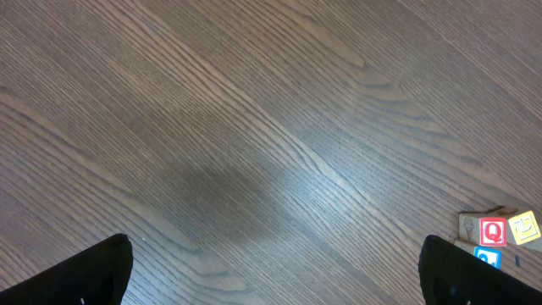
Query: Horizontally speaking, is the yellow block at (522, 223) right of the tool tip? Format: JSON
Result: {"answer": true}
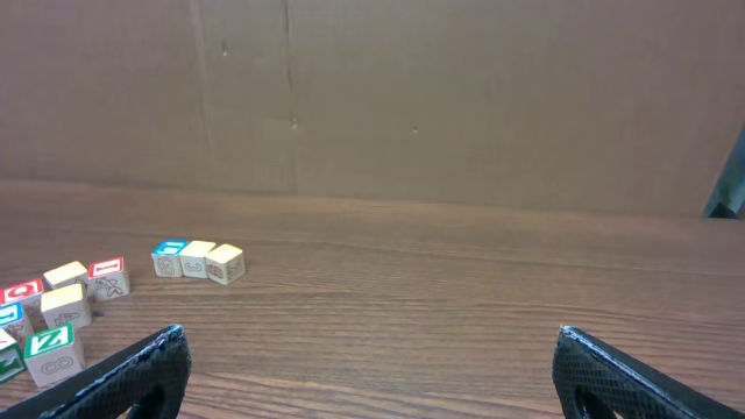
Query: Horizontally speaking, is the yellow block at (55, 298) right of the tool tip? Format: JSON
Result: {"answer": false}
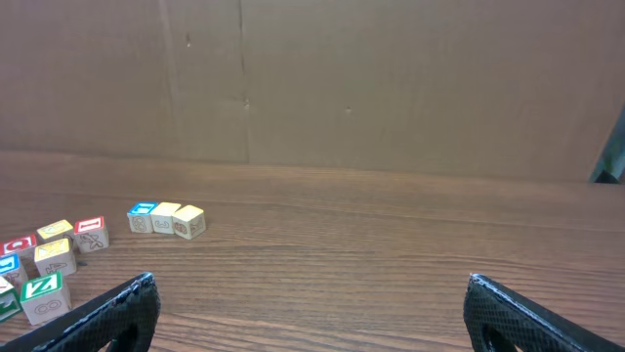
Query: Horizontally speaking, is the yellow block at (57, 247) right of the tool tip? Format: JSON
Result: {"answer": false}
